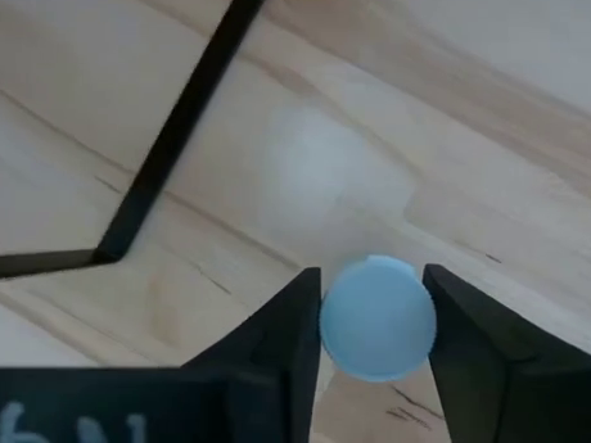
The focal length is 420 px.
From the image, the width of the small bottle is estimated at 2.5 centimetres.
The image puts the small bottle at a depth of 9.0 centimetres.
